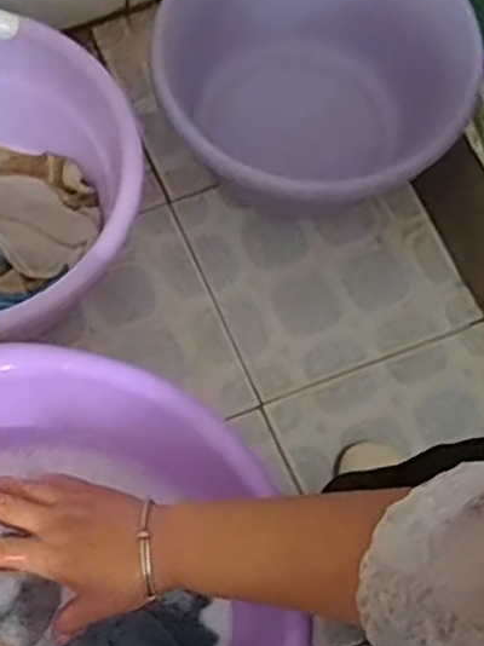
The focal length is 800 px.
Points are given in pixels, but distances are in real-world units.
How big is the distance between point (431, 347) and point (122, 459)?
50.0 centimetres

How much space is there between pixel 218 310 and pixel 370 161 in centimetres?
25.4

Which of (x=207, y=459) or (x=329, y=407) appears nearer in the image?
(x=207, y=459)

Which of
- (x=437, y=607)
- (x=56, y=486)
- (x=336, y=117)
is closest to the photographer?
(x=437, y=607)

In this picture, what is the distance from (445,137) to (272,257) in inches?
9.03

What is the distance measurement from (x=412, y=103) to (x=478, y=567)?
75.1 centimetres

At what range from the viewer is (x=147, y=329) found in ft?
3.222

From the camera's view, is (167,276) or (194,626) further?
(167,276)

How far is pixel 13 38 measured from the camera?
3.080 ft

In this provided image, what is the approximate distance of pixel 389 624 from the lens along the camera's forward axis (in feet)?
1.285

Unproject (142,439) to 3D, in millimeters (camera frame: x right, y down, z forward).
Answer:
(-73, 86, 582)

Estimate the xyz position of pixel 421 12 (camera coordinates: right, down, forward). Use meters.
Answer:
(0.193, -0.337, 1.010)

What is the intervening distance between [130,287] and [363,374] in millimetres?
302

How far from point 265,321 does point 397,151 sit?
0.244 metres

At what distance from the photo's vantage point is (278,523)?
17.75 inches

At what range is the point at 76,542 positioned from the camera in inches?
19.22

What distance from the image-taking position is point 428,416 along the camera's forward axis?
962mm

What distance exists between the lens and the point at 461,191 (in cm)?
106.7

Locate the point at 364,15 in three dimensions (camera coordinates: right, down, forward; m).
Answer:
(0.132, -0.340, 1.017)

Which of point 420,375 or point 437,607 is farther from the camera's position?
point 420,375

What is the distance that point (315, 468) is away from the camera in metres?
0.923

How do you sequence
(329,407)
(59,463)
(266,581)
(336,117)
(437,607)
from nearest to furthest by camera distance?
1. (437,607)
2. (266,581)
3. (59,463)
4. (329,407)
5. (336,117)

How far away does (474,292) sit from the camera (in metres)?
1.038
